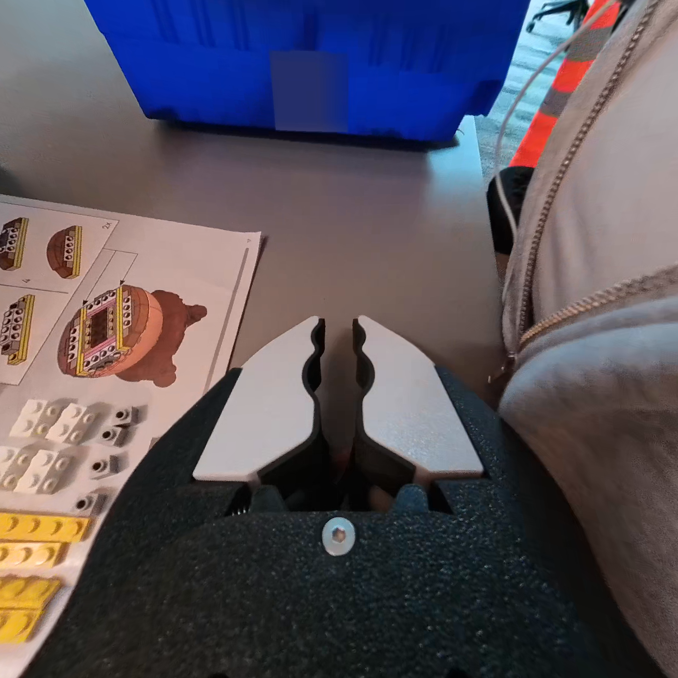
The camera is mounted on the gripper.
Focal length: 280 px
What's the distance to the instruction booklet at x=176, y=264 from the camera position (centimetres)? Answer in JSON. -> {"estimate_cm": 18.4}
Now find how far the point at x=55, y=533 is from the instruction booklet at x=176, y=264. (Unit: centimetres) Answer in JSON. -> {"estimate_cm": 14.4}
Which of the point at x=314, y=0 and the point at x=583, y=454 is at the greater distance from the camera? Answer in JSON. -> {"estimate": "point at x=314, y=0"}
How far does the point at x=55, y=533 lie from the point of view of this shot (centimetres)? Answer in JSON. -> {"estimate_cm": 11.4}
For this image, determine the depth of the point at x=37, y=126. (Unit: centimetres) Answer in JSON. -> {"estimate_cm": 22.2}
distance camera the point at x=260, y=416
(Unit: centimetres) Answer in JSON. -> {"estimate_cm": 7.8}
